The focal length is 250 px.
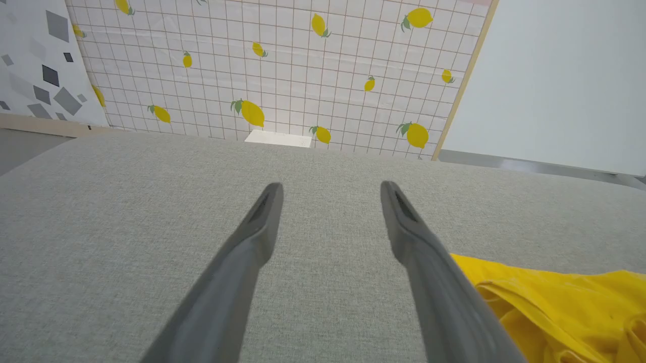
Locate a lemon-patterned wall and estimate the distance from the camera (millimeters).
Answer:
[282,75], 786 millimeters

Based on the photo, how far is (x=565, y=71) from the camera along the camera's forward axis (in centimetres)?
87.6

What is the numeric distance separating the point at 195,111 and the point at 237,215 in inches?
30.61

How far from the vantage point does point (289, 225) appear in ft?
0.779

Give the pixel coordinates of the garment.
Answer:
(555, 302)

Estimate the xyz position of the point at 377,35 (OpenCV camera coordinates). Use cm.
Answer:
(16.1, -39.7, 70.7)

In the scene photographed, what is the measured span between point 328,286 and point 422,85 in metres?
0.756

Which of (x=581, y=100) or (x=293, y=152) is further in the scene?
(x=581, y=100)

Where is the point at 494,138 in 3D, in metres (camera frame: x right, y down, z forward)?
(0.737, -0.147, 1.040)

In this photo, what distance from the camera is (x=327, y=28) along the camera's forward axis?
2.309 feet

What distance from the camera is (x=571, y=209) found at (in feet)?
1.023

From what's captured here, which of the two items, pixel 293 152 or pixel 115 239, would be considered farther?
pixel 293 152

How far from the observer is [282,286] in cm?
18.5

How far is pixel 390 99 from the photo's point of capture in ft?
2.643

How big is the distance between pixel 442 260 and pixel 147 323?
188mm

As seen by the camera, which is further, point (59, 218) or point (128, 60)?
point (128, 60)

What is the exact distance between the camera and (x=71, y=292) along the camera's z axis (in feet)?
0.543

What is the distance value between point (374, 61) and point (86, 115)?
1087mm

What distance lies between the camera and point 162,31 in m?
0.729
